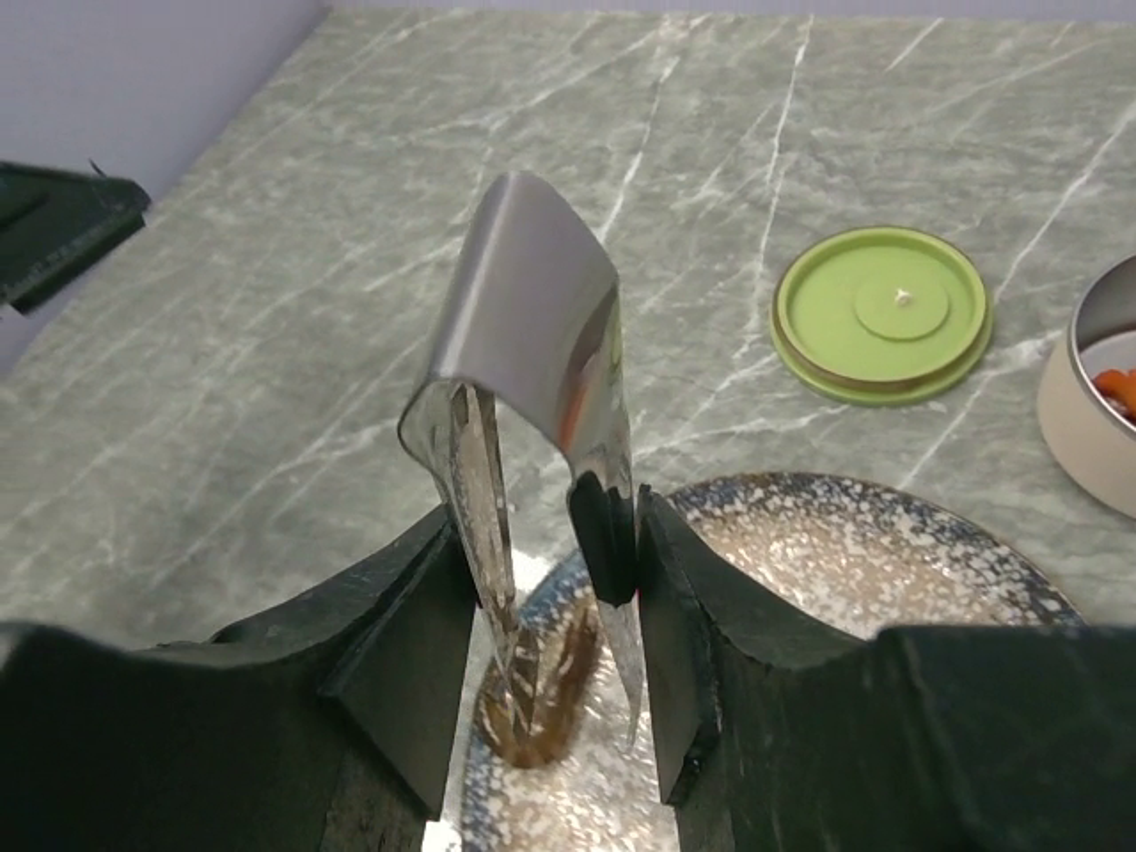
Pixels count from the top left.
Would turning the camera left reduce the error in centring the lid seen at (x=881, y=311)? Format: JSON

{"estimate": "no"}

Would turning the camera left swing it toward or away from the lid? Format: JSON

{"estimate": "away from"}

